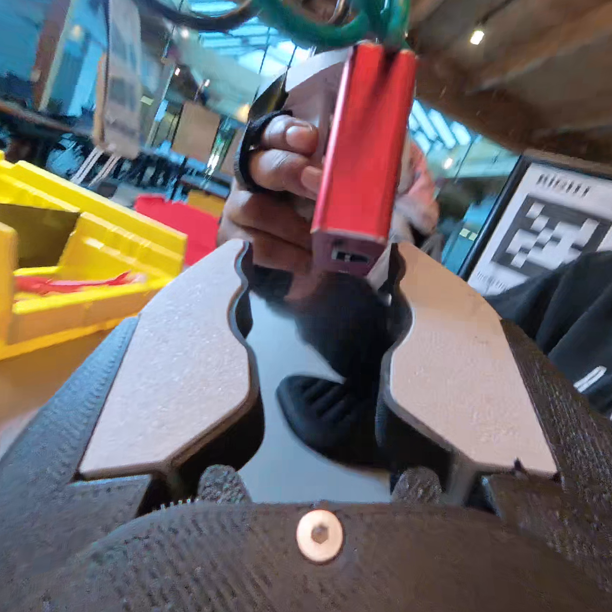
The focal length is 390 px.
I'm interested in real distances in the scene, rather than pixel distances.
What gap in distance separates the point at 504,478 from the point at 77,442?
0.070 metres

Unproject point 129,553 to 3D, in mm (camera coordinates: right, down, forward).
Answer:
(-22, 30, 52)

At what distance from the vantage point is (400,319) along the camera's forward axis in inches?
3.81

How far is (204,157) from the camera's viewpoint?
2.434m

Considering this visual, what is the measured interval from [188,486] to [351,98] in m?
0.105

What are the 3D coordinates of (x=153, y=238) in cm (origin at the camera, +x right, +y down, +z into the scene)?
(-17.6, -8.1, 45.4)

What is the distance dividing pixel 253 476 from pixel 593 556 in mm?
262

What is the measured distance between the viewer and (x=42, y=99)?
177.35 inches

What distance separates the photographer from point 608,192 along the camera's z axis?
0.622m

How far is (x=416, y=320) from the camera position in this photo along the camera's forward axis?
91mm

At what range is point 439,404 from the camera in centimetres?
7.3

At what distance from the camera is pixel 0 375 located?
284 mm

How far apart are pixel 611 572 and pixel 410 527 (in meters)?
0.026

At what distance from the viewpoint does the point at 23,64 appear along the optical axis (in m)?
4.493

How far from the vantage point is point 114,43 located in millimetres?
957

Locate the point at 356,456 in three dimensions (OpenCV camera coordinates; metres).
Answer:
(0.046, 0.129, 0.348)

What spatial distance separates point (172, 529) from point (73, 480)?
21 mm
